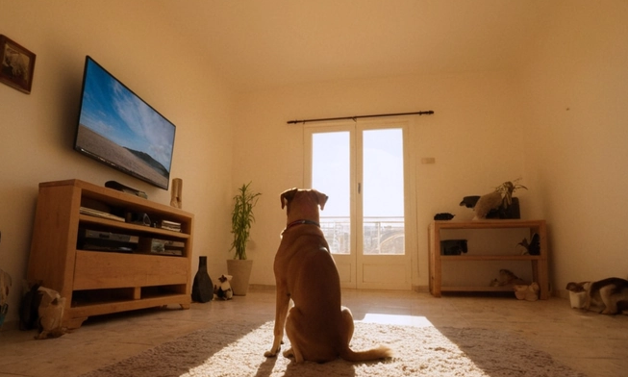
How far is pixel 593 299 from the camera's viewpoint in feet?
9.00

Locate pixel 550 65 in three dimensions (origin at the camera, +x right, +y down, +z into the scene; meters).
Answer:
(2.54, -1.32, 3.83)

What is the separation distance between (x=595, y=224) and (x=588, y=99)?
3.61ft

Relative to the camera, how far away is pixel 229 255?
193 inches

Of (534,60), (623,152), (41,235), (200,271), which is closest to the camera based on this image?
(41,235)

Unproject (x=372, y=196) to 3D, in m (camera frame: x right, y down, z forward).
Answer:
(0.79, 0.11, 4.80)

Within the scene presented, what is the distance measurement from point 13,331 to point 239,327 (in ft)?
3.76

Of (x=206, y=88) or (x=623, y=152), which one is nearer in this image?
(x=623, y=152)

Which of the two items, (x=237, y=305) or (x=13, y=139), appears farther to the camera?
(x=237, y=305)

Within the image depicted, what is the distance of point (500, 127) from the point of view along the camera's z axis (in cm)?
463

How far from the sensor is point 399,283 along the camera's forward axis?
4.54 metres

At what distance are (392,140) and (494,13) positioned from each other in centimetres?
184

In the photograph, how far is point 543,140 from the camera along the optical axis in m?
3.97

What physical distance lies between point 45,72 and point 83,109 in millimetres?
295

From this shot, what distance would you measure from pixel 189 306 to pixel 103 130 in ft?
4.99

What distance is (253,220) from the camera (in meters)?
4.92

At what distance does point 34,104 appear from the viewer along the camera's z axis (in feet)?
7.21

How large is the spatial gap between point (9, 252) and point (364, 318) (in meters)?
2.11

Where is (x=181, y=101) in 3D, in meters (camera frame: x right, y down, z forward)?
(-1.43, -0.94, 3.95)

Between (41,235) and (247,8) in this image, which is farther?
(247,8)

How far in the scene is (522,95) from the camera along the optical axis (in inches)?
179

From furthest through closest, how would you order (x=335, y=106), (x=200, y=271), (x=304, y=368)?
(x=335, y=106) > (x=200, y=271) > (x=304, y=368)

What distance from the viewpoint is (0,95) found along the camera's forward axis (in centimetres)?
200
